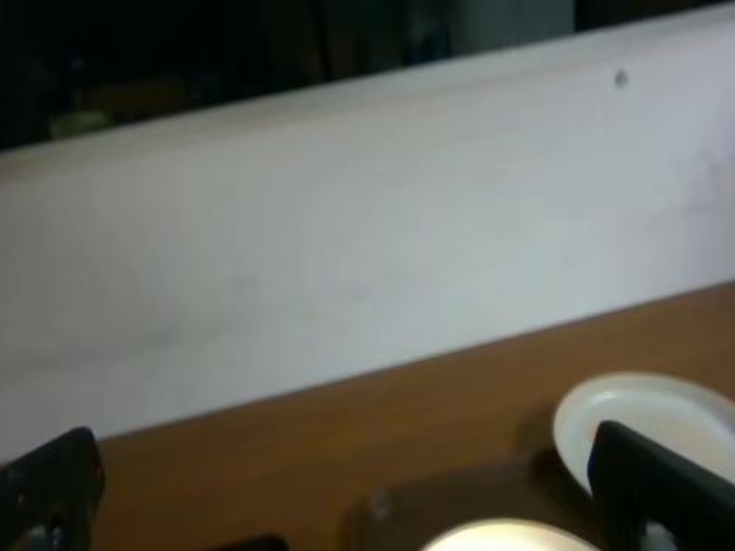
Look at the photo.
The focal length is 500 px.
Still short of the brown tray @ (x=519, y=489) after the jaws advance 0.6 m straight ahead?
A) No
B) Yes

A

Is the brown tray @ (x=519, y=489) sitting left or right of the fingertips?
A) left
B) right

B

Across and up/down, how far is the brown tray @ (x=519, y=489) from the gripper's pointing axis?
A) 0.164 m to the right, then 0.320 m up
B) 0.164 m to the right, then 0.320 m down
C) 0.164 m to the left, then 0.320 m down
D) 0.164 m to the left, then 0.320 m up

B

